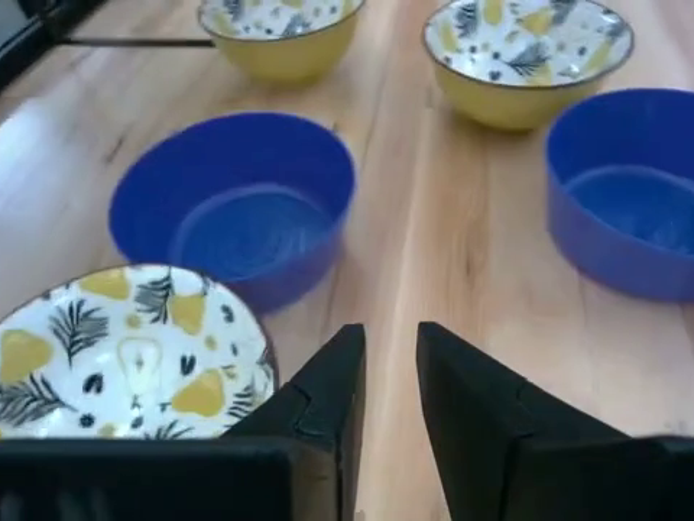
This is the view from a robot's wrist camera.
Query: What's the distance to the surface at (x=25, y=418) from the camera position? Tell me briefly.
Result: Roughly 0.171 meters.
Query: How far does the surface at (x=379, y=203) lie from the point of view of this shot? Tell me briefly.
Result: 0.283 meters or so.
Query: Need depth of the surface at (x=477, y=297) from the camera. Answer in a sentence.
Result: I'd say 0.234 meters.
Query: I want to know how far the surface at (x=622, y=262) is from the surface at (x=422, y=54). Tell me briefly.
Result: ~0.257 meters
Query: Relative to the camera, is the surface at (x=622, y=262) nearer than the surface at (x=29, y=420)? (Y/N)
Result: N.
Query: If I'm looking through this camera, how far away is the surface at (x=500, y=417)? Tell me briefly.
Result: Around 0.063 meters.
